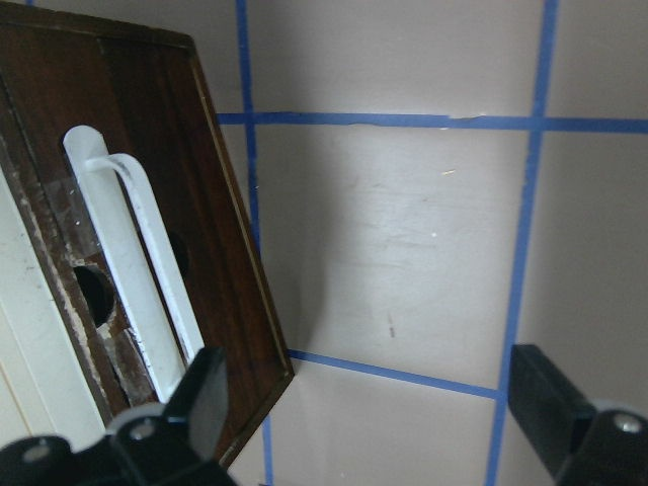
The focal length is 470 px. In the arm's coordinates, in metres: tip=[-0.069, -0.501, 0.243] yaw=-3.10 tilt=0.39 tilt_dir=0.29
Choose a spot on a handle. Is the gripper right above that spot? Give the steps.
Handle: pixel (95, 167)
Going straight down, the gripper lands at: (467, 202)
Error right in the picture ≈ -0.198 m
Error up in the picture ≈ 0.045 m
Picture right, in the arm's axes = (cos(yaw), sin(yaw)) = (cos(-3.10), sin(-3.10)) = (-0.999, -0.042)
Picture up, in the arm's axes = (-sin(yaw), cos(yaw)) = (0.042, -0.999)
Move = error right · picture right + error up · picture up = -0.198 · (-0.999, -0.042) + 0.045 · (0.042, -0.999) = (0.200, -0.037) m
Goal = tip + move = (-0.069, -0.501) + (0.200, -0.037) = (0.131, -0.538) m
Length of the move = √(0.200² + (-0.037)²) = 0.203 m
Lined up (within 0.02 m)? 0.203 ≥ 0.02, so no
